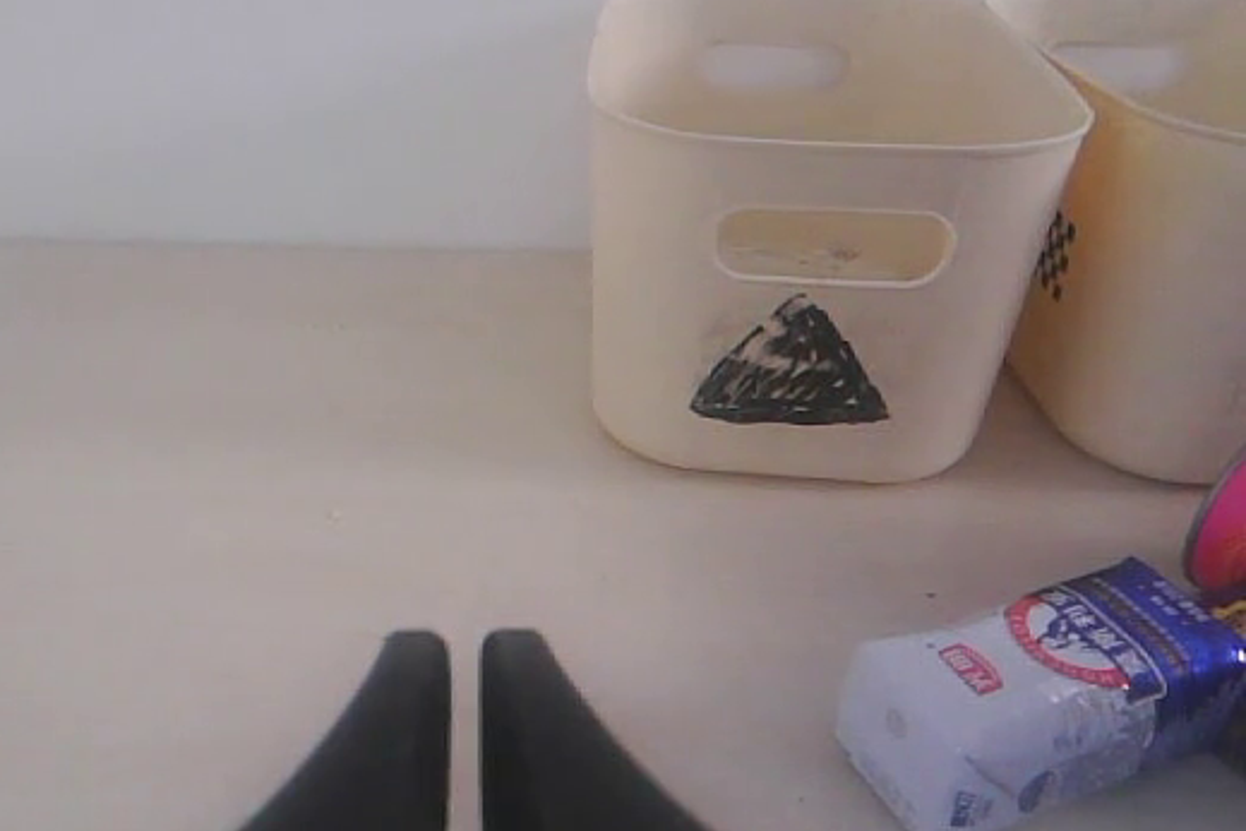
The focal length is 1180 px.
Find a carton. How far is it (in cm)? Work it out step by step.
Position in the image: (1043, 697)
Opposite edges: (856, 770), (1227, 617)
Size in the image = √((1227 - 856)² + (770 - 617)²) = 401 px
Physical size ≈ 11.5 cm
Distance = focal length · physical size / size in the image = 1180 · 11.5 / 401 = 33.8 cm
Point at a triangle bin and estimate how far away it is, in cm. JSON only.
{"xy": [827, 234], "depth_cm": 52.1}
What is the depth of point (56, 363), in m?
0.576
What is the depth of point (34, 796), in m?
0.351
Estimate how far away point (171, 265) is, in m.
0.676
